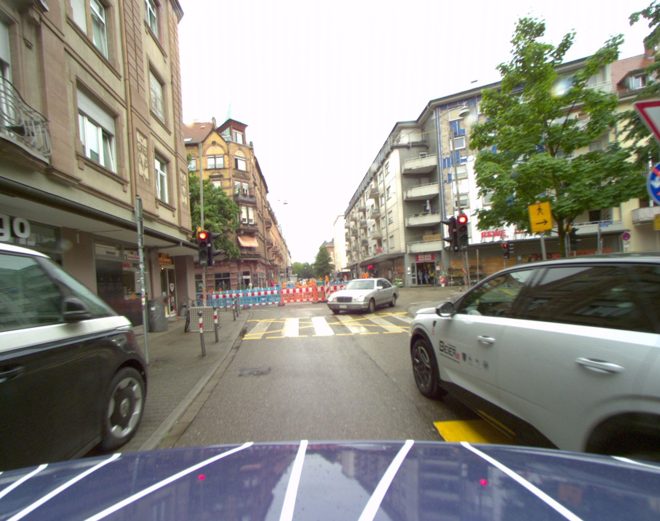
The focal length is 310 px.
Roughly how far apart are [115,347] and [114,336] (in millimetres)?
134

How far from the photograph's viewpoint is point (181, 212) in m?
14.3

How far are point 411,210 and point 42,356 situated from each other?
33620mm

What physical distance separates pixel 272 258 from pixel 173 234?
45846 millimetres

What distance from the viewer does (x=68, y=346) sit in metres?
2.06

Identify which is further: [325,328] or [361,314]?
[361,314]

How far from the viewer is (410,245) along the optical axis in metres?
33.2

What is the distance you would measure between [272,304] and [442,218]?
65.2 ft

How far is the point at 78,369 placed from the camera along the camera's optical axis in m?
2.23

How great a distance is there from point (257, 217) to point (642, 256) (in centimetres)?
3747

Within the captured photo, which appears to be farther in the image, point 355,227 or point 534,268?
point 355,227

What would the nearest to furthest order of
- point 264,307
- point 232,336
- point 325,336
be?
point 325,336
point 232,336
point 264,307

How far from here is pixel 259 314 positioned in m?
15.4

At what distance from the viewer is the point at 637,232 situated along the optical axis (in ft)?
87.3

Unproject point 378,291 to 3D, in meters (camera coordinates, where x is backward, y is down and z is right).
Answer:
(-13.78, 1.38, 2.03)

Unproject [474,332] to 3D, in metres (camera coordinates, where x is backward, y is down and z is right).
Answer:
(-3.28, 0.75, 1.46)

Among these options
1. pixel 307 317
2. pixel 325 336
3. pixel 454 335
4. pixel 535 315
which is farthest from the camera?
pixel 307 317

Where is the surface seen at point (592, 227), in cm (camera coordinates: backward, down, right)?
(-2669, -248, 2042)

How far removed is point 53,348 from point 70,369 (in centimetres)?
22

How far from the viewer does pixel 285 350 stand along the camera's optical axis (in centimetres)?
717

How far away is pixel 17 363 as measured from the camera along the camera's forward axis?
5.78 feet

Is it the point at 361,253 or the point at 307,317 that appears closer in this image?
the point at 307,317

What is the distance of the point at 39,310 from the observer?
6.92ft
